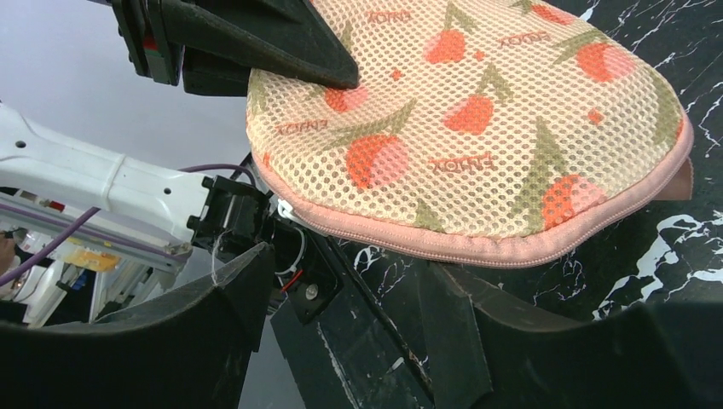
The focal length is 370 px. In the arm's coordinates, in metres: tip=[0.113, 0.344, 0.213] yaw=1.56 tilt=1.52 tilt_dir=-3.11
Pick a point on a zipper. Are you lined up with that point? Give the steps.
Zipper: pixel (357, 236)
Where the gripper would land if lowered straight down: (521, 350)
Gap right in the picture ≈ 0.021 m (measured parallel to the ground, though from here the point appears left of the landing spot)
Gap up in the picture ≈ -0.009 m (measured parallel to the ground, though from here the point appears above the landing spot)
Picture right, in the arm's axes = (cos(yaw), sin(yaw)) = (cos(1.56), sin(1.56)) = (0.011, 1.000)
Picture up, in the arm's axes = (-sin(yaw), cos(yaw)) = (-1.000, 0.011)
Move = gap right × picture right + gap up × picture up = 0.021 × (0.011, 1.000) + (-0.009) × (-1.000, 0.011) = (0.009, 0.021) m
New position = tip + move = (0.113, 0.344) + (0.009, 0.021) = (0.122, 0.365) m
Length of the move = √(0.009² + 0.021²) = 0.023 m
Lined up (within 0.02 m)? 0.023 ≥ 0.02, so no
